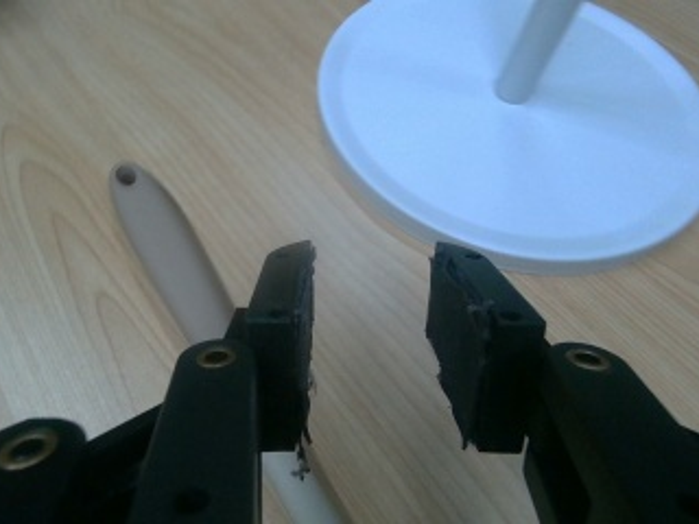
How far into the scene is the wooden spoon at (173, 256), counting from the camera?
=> Roughly 0.198m
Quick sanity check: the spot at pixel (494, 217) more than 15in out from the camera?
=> Nope
